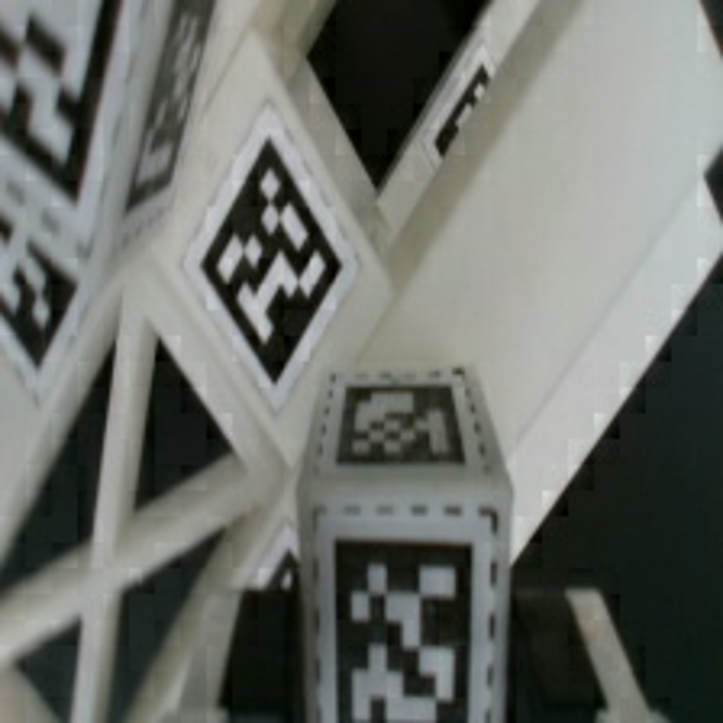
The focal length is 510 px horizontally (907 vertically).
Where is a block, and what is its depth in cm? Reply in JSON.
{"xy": [405, 534], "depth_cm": 6.9}
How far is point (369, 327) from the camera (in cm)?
10.7
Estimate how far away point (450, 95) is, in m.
0.17
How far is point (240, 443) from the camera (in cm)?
11.9
